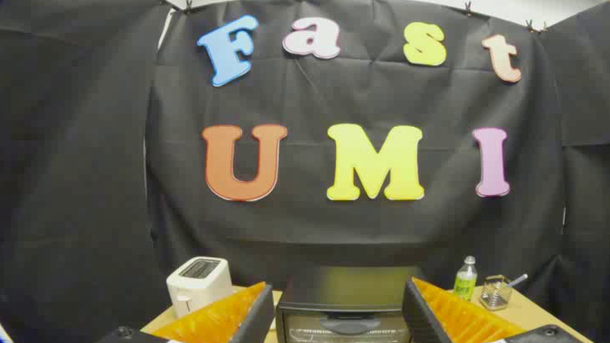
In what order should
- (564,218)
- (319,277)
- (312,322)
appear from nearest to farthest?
(312,322) → (319,277) → (564,218)

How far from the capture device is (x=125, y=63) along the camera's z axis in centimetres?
78.2

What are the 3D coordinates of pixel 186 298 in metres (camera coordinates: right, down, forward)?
(-0.287, 0.329, 0.537)

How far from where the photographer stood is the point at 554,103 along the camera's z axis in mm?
843

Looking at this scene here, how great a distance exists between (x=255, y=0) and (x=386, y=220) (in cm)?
122.4

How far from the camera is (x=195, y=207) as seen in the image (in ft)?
3.03

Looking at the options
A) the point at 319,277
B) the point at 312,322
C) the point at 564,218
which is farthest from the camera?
the point at 564,218

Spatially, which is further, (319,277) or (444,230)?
(444,230)

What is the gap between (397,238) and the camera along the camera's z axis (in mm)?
853

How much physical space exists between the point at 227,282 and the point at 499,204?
0.98 metres

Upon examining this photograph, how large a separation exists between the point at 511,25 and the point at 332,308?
1.62 meters

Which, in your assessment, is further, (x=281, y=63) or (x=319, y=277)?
(x=281, y=63)

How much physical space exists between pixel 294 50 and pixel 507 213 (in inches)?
43.36

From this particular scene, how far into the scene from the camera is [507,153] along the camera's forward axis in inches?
33.42

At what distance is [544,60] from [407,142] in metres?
0.97

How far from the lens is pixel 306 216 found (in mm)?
892

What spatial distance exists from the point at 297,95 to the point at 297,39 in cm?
29.0

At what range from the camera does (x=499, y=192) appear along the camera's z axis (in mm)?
827

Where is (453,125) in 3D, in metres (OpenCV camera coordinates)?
(0.546, -0.205, 0.909)

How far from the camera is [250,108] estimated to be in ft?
3.18

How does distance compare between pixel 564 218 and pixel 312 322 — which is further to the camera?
pixel 564 218

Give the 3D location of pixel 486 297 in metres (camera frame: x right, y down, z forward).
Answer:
(0.528, 0.428, 0.602)

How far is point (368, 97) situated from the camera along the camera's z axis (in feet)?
3.12
